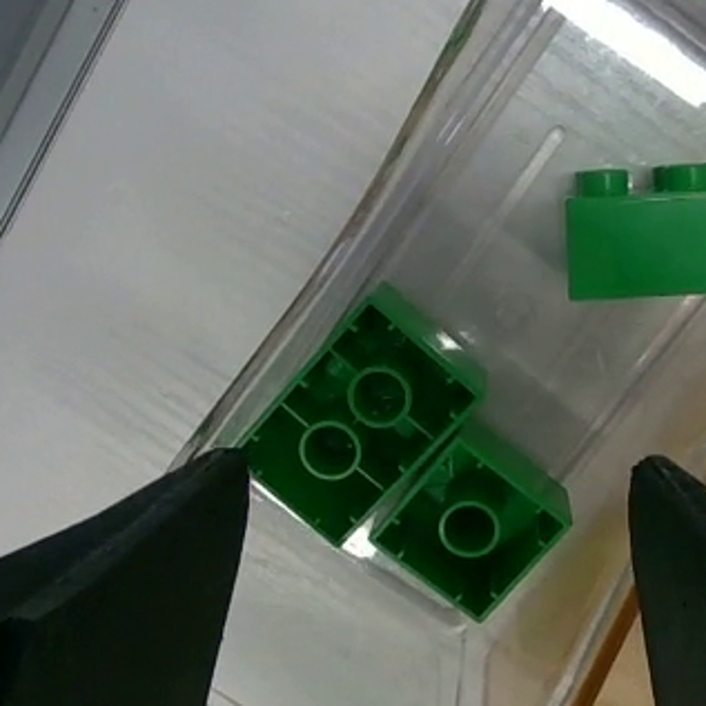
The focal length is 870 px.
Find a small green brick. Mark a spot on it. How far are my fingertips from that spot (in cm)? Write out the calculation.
Where the fingertips would meet: at (430, 471), depth ≈ 14.9 cm
Small green brick: at (484, 513), depth ≈ 18.6 cm
Forward = object depth − fingertip depth = 18.6 − 14.9 = 3.7 cm
Right of the fingertips ≈ 1.0 cm
Down from the fingertips ≈ 1.3 cm
Total distance = √(forward² + right² + down²) = √(3.7² + 1.0² + 1.3²) = 4.0 cm
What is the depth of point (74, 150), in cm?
19.3
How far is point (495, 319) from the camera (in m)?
0.197
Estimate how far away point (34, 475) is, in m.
0.214
